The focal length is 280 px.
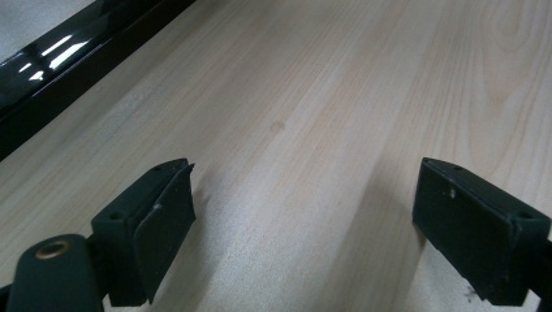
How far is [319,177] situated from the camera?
0.111 metres

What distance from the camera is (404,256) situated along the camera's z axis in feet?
0.319

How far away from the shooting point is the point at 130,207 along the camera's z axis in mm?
64

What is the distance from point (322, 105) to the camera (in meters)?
0.128

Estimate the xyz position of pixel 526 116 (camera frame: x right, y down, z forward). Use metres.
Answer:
(0.114, -0.018, 0.128)

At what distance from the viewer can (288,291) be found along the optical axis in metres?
0.091

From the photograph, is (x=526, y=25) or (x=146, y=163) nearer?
(x=146, y=163)

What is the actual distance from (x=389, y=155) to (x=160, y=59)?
4.60 inches

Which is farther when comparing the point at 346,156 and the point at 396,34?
the point at 396,34

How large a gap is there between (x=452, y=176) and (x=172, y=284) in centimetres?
9.0

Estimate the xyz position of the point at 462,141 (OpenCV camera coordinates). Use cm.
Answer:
(8.0, -0.7, 12.1)

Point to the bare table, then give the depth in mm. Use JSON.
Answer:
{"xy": [313, 98], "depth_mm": 130}

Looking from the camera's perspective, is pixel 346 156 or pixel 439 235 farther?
pixel 346 156

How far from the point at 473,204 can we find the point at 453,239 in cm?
1.3

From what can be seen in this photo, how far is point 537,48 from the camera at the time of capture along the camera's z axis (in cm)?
14.9

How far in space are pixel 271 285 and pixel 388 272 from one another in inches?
1.56

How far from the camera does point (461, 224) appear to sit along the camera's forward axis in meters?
0.069

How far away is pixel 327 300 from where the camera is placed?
3.55 inches
